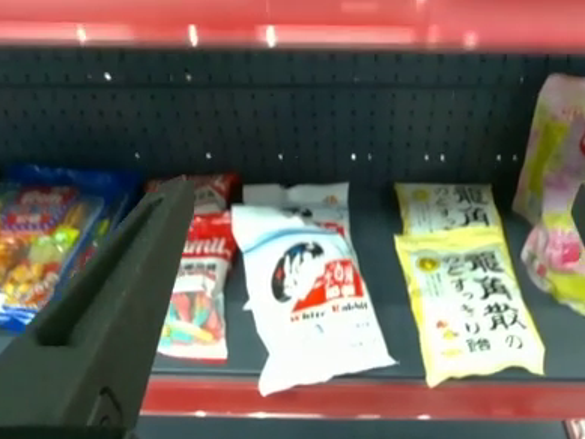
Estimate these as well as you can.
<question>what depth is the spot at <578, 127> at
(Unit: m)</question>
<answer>Depth: 0.460m.</answer>
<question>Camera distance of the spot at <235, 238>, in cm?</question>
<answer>Approximately 56.9cm.</answer>
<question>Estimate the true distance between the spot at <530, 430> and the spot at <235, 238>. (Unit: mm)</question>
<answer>Around 582mm, point to point.</answer>
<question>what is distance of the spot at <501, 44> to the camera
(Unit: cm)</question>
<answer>Its depth is about 19.9cm.</answer>
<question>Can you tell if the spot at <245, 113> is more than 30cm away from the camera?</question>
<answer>Yep.</answer>
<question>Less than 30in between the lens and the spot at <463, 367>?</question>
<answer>Yep.</answer>
